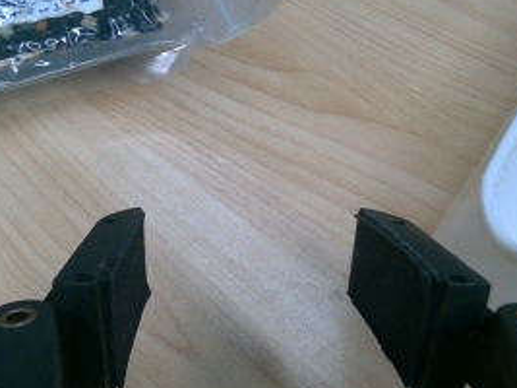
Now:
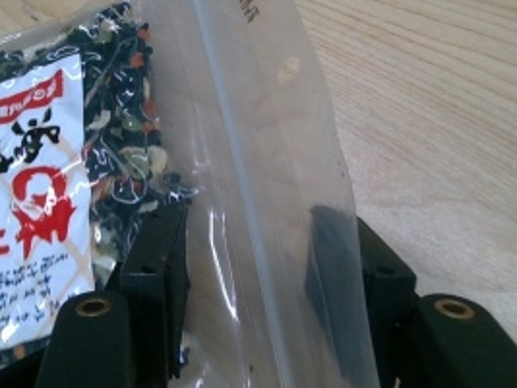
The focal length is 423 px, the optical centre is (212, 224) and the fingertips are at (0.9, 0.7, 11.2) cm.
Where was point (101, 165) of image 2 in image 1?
out of view
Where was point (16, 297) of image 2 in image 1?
[36, 2]
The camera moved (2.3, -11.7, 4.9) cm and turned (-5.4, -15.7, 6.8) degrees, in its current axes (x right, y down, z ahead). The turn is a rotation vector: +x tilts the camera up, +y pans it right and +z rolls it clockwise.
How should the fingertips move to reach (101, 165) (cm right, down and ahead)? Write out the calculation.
Same point in image 1: out of view, so can't triangulate
Depth ≈ 13.1 cm
Right of the camera = (x - centre x) × depth / focal length = (101 - 212) × 13.1 / 423 = -3.4 cm
Down from the camera = (y - centre y) × depth / focal length = (165 - 224) × 13.1 / 423 = -1.8 cm
From the fingertips = (right, down, depth) - fingertips = (-3.4, -1.8, 13.1) - (0.9, 0.7, 11.2) = (-4.3, -2.5, 1.9) cm
Is that point where the fingertips would close? no
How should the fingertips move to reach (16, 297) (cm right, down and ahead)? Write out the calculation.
Same point in image 1: (36, 2)
Lens distortion: small
Corrected for the turn = (36, 2) rotated by (5.4, 15.7, -6.8) degrees = (129, -15)
Parallax in y = -15 - 297 = -312 px
Pixels from centre = -15 - 224 = -239 px
Depth = (focal length × move down - pixels from centre × move ahead) / parallax = (423 × (-11.7) - (-239) × 4.9) / (-312) = (-4949.1 - (-1171.1)) / (-312) = -3778 / (-312) = 12.1 cm
Right of the camera = (x - centre x) × depth / focal length = (16 - 212) × 12.1 / 423 = -5.6 cm
Down from the camera = (y - centre y) × depth / focal length = (297 - 224) × 12.1 / 423 = 2.1 cm
From the fingertips = (right, down, depth) - fingertips = (-5.6, 2.1, 12.1) - (0.9, 0.7, 11.2) = (-6.5, 1.4, 0.9) cm
Is that point where the fingertips would close? no
